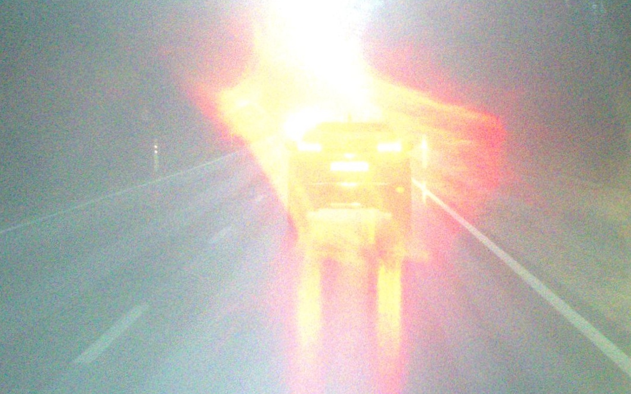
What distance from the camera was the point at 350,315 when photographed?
27700 mm

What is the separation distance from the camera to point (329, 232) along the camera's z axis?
27720 mm

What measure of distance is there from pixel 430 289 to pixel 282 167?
260cm

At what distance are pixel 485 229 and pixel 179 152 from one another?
119 feet

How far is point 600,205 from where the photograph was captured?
14400 mm

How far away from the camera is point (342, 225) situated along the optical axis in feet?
91.0

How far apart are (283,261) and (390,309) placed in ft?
5.17

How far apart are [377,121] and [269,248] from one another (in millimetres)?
2250

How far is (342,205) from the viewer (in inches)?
1091

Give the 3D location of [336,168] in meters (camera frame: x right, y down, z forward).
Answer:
(0.28, -0.39, 27.65)

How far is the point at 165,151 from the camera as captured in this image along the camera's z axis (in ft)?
209

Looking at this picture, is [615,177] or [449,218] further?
[449,218]

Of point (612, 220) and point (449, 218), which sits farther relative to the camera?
point (449, 218)

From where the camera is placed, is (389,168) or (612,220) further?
(389,168)

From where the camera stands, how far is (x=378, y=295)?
27694 mm

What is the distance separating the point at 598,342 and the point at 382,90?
13.5m

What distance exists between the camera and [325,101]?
27.7 m

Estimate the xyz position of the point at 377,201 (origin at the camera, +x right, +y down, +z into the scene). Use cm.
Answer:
(85, 6, 2770)

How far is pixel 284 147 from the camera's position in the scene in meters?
27.6

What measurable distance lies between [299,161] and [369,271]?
1766 millimetres

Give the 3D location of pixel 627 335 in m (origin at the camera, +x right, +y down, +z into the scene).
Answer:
(2.24, 0.99, 14.65)
